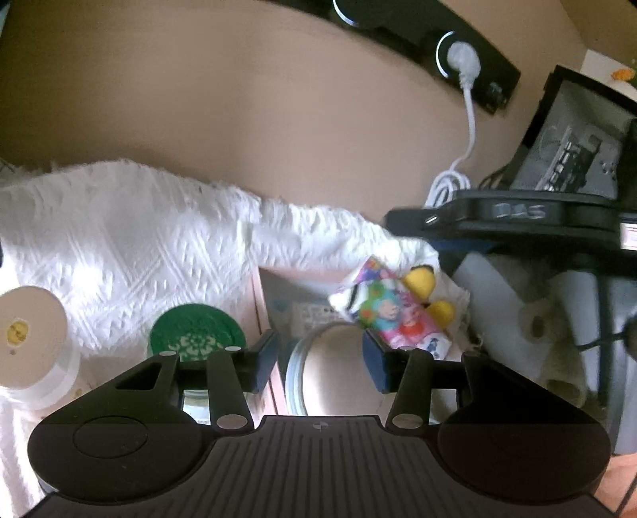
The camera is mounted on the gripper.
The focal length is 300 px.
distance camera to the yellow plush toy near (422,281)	27 cm
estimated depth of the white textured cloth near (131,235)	24 cm
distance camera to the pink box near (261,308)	24 cm
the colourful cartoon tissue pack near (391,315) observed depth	24 cm
